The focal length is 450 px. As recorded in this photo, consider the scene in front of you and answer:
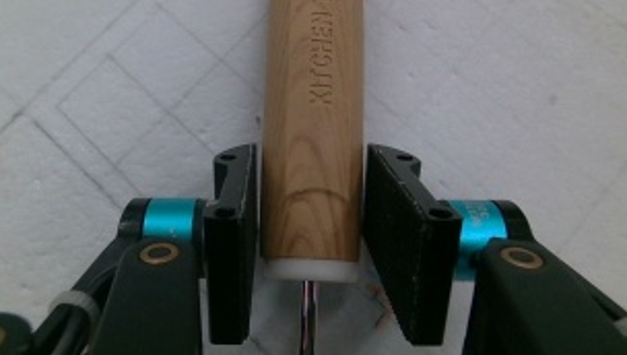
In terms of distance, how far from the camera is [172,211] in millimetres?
73

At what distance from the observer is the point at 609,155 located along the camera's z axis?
118mm

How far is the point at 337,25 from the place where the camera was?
9.1 centimetres

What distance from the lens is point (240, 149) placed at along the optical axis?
9.1cm

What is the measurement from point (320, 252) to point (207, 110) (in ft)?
0.176

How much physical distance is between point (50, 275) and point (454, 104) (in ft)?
0.361

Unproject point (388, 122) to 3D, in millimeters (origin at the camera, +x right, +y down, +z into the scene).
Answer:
(19, -14, 116)

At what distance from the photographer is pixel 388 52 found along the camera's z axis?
0.120 metres

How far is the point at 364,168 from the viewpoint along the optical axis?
0.322 ft

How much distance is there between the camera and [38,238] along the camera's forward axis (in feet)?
0.347

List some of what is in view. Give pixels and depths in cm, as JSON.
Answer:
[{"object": "wooden handle", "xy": [310, 69], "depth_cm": 8.8}]

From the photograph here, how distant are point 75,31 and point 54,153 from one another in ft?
0.114

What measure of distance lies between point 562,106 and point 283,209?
0.082 m

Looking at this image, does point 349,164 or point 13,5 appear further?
point 13,5

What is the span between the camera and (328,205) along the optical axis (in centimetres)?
8.2

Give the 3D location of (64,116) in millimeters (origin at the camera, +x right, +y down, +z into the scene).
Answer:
(-66, -16, 112)

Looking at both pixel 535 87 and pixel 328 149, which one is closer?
pixel 328 149
